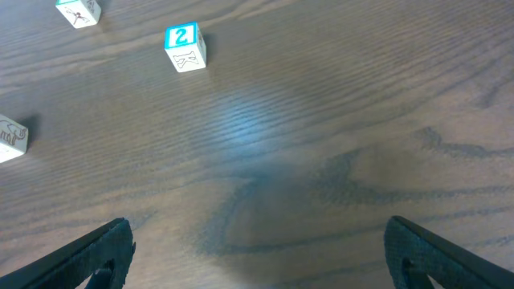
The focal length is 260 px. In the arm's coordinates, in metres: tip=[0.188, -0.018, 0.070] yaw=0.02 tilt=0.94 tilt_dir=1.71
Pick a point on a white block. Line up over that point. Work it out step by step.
White block: at (81, 11)
Where the gripper would land: (274, 259)
Gap right in the image ~ -0.212 m
Gap up in the image ~ 0.255 m
Image right, in the arm's axes = (cos(yaw), sin(yaw)) = (cos(0.02), sin(0.02)) = (1.000, 0.020)
Image up, in the arm's axes = (-sin(yaw), cos(yaw)) = (-0.020, 1.000)
Move = gap right * image right + gap up * image up = -0.212 * (1.000, 0.020) + 0.255 * (-0.020, 1.000) = (-0.217, 0.251) m
Goal = tip + move = (0.188, -0.018) + (-0.217, 0.251) = (-0.029, 0.233) m
Length of the move = sqrt((-0.217)**2 + 0.251**2) = 0.332 m
Already lined up (within 0.02 m)? 0.332 >= 0.02, so no
